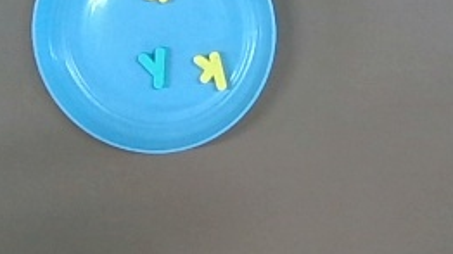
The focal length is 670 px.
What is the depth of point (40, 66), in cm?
54.6
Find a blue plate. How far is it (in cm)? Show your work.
Pixel: (118, 33)
Endpoints: (33, 31), (275, 31)
Size in the image = 275 - 33 = 242 px
Real size ≈ 19.7 cm
Depth = focal length * real size / size in the image = 670 * 19.7 / 242 = 54.5 cm
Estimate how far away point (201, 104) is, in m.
0.568
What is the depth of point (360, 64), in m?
0.572
